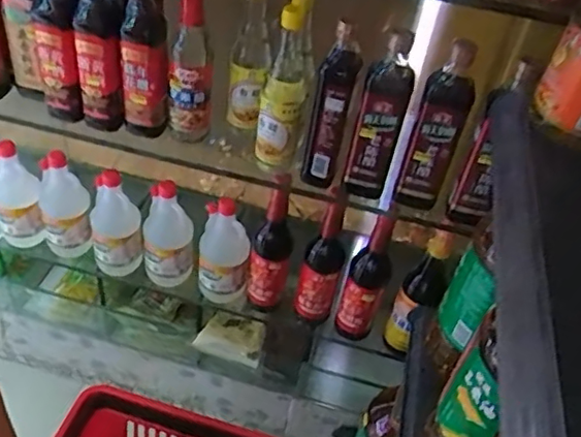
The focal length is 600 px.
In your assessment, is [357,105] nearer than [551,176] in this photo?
No

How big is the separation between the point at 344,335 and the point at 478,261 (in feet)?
1.380

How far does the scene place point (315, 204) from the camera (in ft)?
4.420

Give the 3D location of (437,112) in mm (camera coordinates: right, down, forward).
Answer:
(193, -140, 804)

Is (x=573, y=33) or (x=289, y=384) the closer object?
(x=573, y=33)

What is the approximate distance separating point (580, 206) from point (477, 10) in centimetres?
26.5

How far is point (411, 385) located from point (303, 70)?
514 mm

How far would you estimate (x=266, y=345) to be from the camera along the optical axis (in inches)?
48.84

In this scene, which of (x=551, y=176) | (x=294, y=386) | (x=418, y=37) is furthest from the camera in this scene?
(x=294, y=386)

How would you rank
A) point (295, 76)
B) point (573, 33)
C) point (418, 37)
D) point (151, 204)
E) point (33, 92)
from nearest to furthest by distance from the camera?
point (573, 33), point (418, 37), point (295, 76), point (33, 92), point (151, 204)

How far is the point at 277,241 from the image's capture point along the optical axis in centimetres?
102.3

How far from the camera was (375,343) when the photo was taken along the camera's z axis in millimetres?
1115

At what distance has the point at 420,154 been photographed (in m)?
0.853

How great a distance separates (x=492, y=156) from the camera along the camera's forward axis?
800mm

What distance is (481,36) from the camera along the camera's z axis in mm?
750

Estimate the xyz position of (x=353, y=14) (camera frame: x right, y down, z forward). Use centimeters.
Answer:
(8.4, -27.2, 81.7)

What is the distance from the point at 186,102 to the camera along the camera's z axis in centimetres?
90.8

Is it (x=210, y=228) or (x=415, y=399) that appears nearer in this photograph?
(x=415, y=399)

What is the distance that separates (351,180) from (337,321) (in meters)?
0.327

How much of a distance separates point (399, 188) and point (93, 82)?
486 mm

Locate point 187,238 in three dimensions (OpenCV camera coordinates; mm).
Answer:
(-185, 35, 1073)

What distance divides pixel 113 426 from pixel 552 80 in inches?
26.66

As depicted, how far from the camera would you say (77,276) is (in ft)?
4.480
